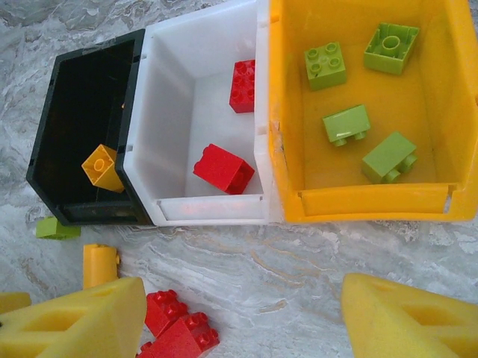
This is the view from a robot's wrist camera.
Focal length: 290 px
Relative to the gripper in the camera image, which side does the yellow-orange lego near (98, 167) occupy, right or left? left
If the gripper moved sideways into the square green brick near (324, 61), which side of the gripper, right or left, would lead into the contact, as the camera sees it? right
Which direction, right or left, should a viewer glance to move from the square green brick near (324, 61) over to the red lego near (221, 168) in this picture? left
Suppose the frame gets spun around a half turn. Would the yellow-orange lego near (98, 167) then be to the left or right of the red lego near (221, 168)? right
